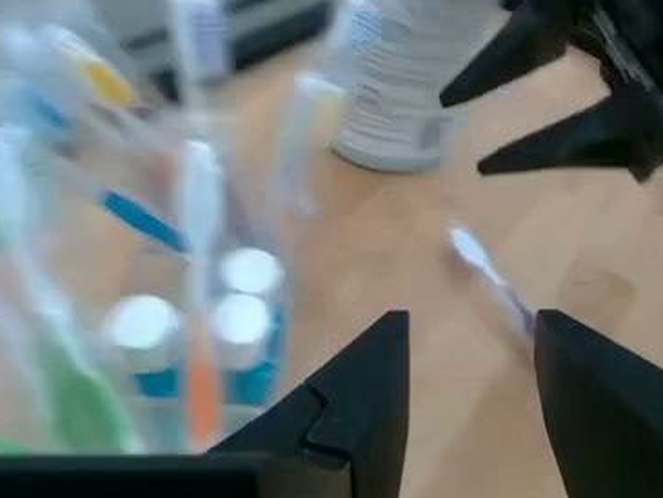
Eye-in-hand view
The true width of the white lid at (238,322) is 1.9cm.
Tip to tip, the white lid at (238,322) measures about 2.8cm.
The white lid at (238,322) has a depth from the camera of 21.8cm.
